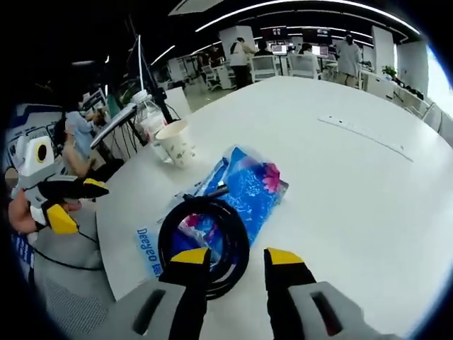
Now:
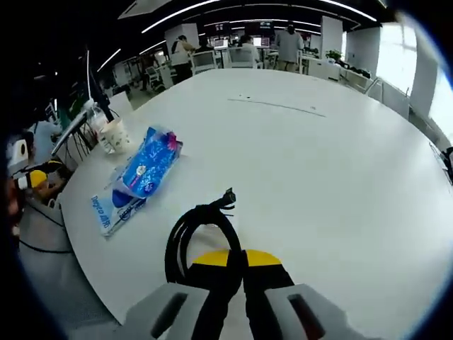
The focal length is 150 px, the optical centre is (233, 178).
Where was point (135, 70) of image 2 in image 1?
[190, 67]
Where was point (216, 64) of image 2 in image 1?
[276, 69]
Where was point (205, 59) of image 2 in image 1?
[265, 63]
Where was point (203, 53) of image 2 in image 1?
[262, 57]
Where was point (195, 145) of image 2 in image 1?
[295, 185]
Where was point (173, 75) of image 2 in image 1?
[230, 76]
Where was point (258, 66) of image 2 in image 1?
[319, 77]
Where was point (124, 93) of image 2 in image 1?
[180, 88]
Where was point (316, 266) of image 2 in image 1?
out of view
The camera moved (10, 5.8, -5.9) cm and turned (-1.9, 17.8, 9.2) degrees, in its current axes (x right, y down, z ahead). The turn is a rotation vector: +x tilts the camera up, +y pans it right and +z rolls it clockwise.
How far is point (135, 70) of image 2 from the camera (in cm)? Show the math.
In image 1: (190, 67)
Lens distortion: too large to triangulate
Depth by eye ≈ 313.6 cm
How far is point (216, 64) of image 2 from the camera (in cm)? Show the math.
In image 1: (276, 69)
Lens distortion: too large to triangulate
Depth by eye ≈ 214.1 cm
